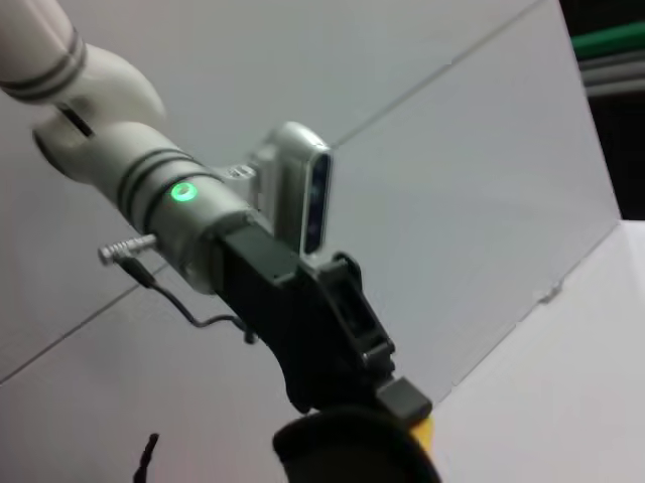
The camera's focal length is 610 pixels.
Is the separation between point (489, 282) and the camera under 530mm?
Answer: nope
Estimate how far point (353, 133) lies from point (561, 234) in the physical scene.
Answer: Around 405mm, point to point.
What's the camera depth reading for point (395, 275)?
Answer: It's about 766mm away.
Would you say point (577, 416) lies more than 400mm from where the camera is?
Answer: yep
Distance of point (561, 234) from the lens?
Answer: Approximately 917mm.
Is point (575, 260) less than 2000mm away from where the picture was taken?
Answer: yep
Give the 3D distance separating point (575, 260) and point (577, 416).
Answer: About 319mm, straight-line.
